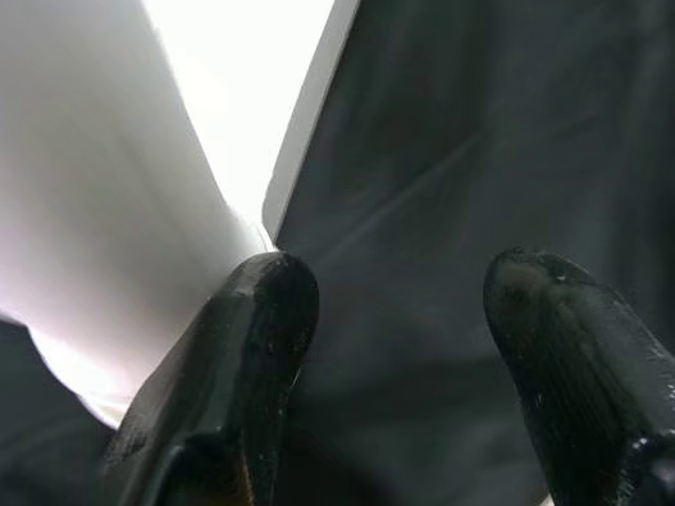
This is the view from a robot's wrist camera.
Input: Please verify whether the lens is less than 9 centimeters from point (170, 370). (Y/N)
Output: Y
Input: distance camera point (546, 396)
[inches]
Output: Roughly 2.9 inches from the viewpoint.
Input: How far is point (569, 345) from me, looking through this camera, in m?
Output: Approximately 0.067 meters.
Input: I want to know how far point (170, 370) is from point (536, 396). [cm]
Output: Roughly 5.2 centimeters.
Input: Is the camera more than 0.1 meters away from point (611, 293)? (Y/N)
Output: N
